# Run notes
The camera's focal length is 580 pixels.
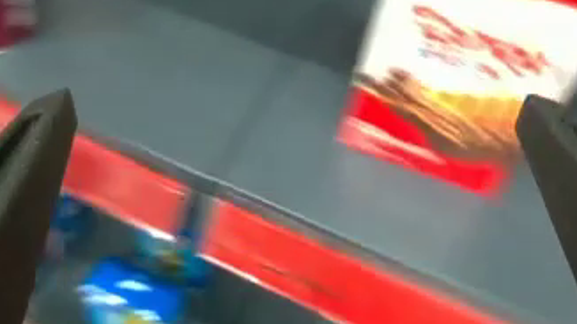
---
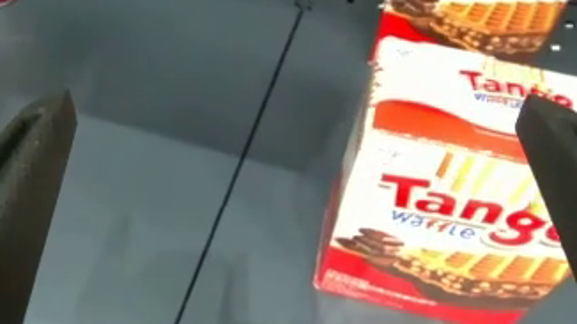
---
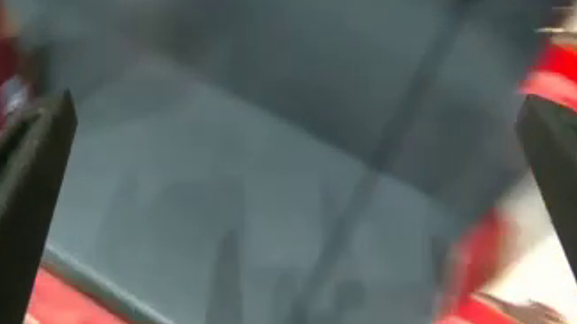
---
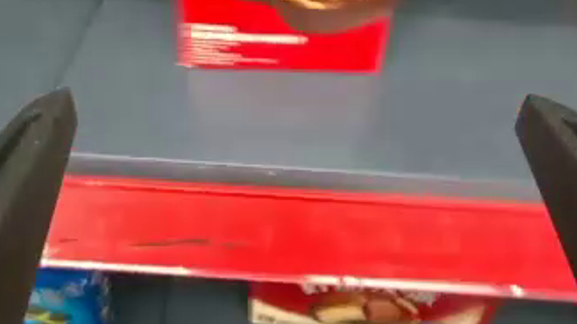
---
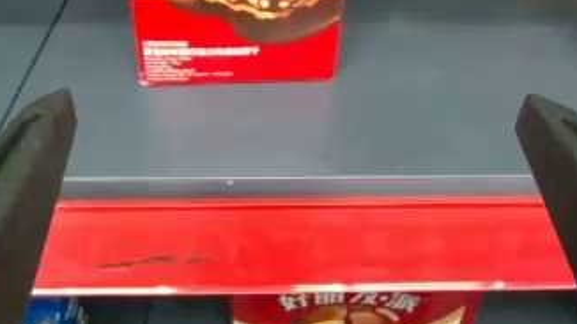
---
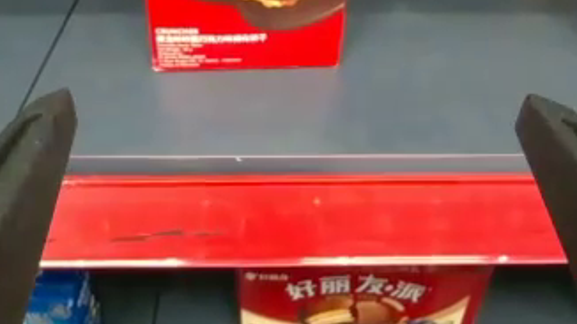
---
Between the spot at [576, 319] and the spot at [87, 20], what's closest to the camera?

The spot at [87, 20].

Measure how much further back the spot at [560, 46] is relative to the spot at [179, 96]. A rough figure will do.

5 centimeters.

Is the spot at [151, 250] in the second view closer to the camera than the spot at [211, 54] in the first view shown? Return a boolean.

True

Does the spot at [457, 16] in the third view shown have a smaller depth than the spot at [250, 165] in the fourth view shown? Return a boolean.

False

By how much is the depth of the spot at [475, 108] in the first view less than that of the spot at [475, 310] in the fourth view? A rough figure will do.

32 centimeters.

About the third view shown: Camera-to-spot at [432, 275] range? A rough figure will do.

31 centimeters.

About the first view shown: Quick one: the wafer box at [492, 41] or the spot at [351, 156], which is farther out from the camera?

The spot at [351, 156].

